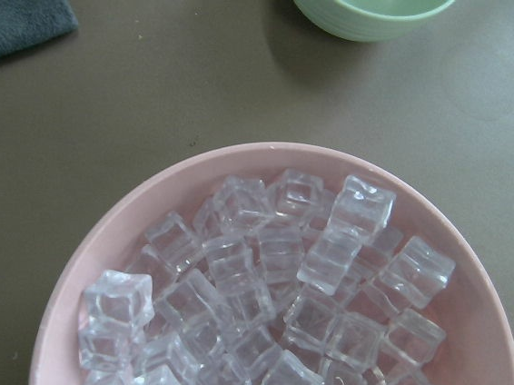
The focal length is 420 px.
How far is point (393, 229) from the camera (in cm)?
20.2
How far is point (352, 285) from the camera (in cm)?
20.8
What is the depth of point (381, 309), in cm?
20.7
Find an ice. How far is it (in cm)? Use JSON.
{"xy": [175, 242], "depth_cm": 20.8}
